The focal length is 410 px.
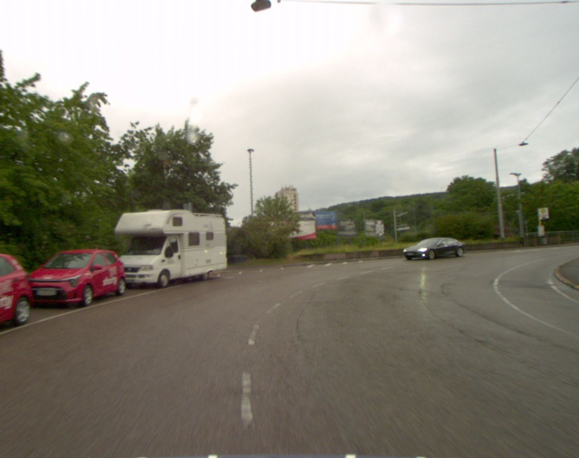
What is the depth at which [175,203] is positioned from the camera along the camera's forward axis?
29336mm

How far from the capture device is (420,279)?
21351 mm

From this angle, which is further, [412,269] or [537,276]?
[412,269]

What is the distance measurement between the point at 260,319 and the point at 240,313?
102 centimetres

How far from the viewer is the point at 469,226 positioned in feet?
138

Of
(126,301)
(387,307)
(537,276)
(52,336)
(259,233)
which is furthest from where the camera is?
(259,233)

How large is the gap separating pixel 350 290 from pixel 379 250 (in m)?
25.3

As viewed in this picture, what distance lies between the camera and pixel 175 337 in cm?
721

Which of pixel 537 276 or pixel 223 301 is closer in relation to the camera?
pixel 223 301

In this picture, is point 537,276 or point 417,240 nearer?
point 537,276

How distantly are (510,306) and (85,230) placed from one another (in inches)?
593

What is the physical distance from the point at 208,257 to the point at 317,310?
23.1 ft

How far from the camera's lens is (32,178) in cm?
1257

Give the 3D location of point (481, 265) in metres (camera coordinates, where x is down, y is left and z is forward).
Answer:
(2.38, -11.80, 28.81)

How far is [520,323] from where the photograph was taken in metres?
10.5

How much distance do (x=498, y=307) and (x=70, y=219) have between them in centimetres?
1629

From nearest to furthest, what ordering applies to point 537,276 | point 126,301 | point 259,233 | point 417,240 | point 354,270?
point 126,301 < point 537,276 < point 354,270 < point 259,233 < point 417,240

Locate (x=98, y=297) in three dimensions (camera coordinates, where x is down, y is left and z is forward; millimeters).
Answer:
(1861, 5269, 10341)

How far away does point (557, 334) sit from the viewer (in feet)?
30.8

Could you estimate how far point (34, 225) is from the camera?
1349cm

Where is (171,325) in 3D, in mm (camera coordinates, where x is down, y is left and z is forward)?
(2048, 2547, 8293)

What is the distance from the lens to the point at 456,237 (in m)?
41.4

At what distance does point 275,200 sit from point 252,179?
5.54m
